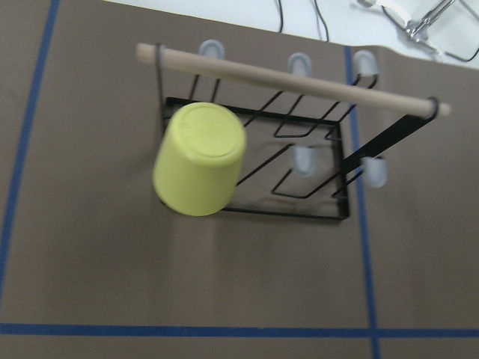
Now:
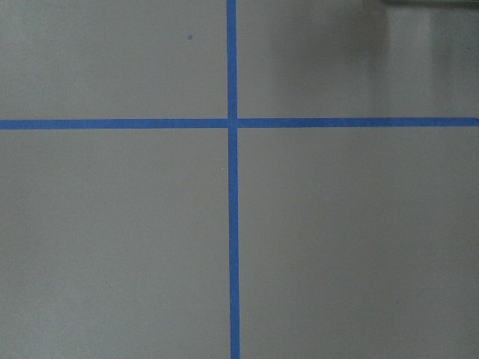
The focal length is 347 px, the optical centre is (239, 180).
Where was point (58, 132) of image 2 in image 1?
out of view
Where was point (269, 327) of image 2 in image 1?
out of view
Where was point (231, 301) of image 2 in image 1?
out of view
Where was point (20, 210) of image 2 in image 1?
out of view
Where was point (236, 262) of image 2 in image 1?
out of view
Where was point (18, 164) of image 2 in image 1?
out of view
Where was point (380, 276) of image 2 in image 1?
out of view
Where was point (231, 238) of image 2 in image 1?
out of view
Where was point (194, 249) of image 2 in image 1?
out of view
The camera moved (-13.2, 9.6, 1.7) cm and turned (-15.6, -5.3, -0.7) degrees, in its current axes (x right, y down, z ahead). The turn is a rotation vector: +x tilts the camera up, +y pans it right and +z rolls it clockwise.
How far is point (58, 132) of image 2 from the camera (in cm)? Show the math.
Match in image 1: out of view, so can't triangulate
Estimated depth ≈ 37.0 cm
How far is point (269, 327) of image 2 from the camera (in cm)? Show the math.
Match in image 1: out of view, so can't triangulate
Estimated depth ≈ 37.8 cm
